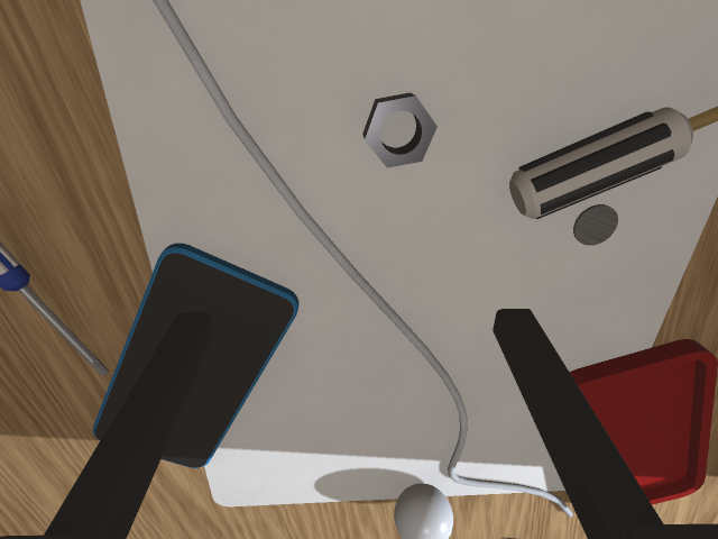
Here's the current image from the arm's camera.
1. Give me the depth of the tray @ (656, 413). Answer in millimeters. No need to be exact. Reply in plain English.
Roughly 268 mm from the viewpoint.
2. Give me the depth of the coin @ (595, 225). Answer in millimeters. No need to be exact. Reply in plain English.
Roughly 201 mm from the viewpoint.
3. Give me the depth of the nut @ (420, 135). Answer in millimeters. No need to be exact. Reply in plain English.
Roughly 168 mm from the viewpoint.
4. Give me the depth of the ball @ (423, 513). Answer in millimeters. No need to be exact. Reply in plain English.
Roughly 263 mm from the viewpoint.
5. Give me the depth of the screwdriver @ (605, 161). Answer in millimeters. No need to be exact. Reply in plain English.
Roughly 165 mm from the viewpoint.
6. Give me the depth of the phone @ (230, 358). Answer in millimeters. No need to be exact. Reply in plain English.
Roughly 221 mm from the viewpoint.
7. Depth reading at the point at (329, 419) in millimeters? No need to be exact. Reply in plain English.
It's roughly 258 mm from the lens.
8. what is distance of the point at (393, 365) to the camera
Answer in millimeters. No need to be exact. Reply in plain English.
Close to 240 mm.
